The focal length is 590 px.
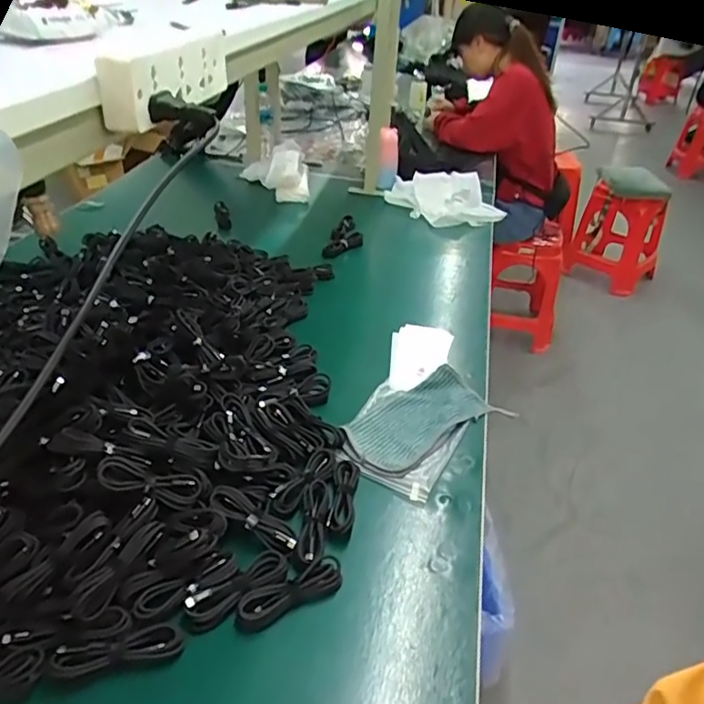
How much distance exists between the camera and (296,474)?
0.74 m

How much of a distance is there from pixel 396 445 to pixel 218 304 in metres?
0.40

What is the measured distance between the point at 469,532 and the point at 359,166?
116.7 cm

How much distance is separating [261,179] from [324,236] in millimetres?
294

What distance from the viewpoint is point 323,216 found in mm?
1410

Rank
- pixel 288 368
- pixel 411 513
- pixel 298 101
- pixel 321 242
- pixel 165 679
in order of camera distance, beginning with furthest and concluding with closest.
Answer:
pixel 298 101, pixel 321 242, pixel 288 368, pixel 411 513, pixel 165 679

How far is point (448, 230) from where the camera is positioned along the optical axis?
4.598 feet

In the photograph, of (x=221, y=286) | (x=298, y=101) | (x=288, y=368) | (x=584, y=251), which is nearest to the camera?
(x=288, y=368)

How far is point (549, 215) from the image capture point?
2056 mm

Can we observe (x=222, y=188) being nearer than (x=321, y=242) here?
No

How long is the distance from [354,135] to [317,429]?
1393 millimetres

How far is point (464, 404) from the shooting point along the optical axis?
0.87m

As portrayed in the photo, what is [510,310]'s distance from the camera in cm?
239.3

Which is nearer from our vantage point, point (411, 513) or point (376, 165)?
point (411, 513)

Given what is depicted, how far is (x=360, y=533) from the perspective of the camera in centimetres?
68.6

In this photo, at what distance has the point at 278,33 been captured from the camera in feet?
5.28

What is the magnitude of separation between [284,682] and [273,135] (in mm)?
1381

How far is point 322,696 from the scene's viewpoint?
55.2cm

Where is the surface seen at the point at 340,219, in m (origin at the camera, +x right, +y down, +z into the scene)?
(-0.027, -0.309, 1.376)

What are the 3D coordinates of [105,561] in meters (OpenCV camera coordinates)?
(-0.246, 0.209, 0.588)

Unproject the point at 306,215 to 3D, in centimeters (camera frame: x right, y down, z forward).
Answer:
(-11.0, -33.4, 143.9)

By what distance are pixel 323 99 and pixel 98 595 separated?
1901mm

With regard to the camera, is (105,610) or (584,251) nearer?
(105,610)
